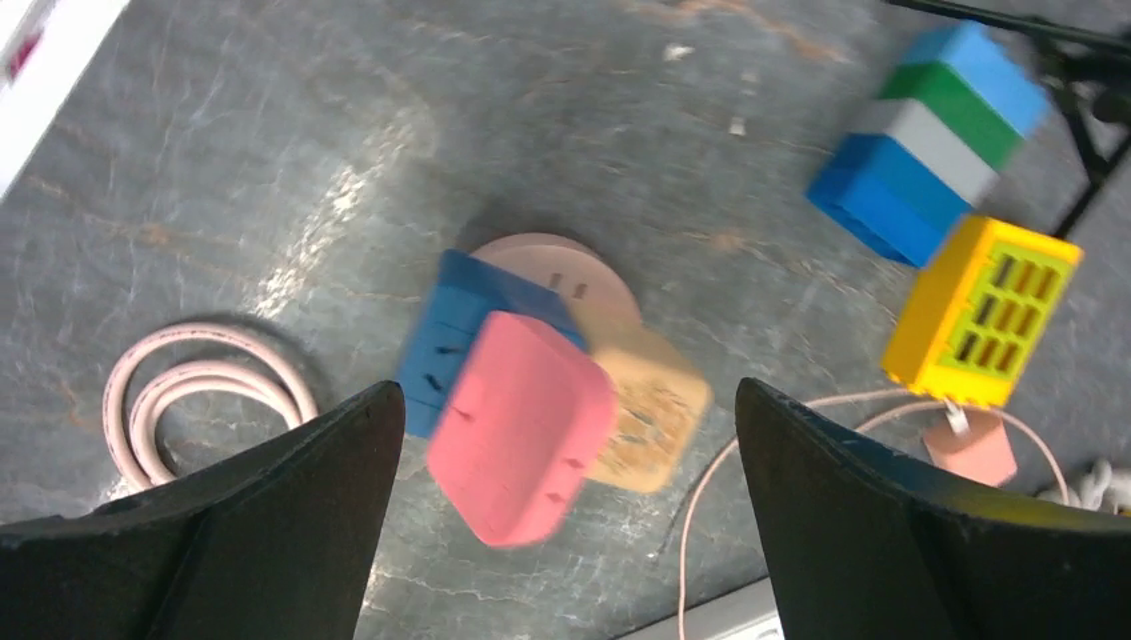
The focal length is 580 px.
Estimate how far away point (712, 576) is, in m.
0.377
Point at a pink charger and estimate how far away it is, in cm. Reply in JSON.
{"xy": [528, 416], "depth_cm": 17.6}
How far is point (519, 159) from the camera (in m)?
0.273
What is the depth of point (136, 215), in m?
0.251
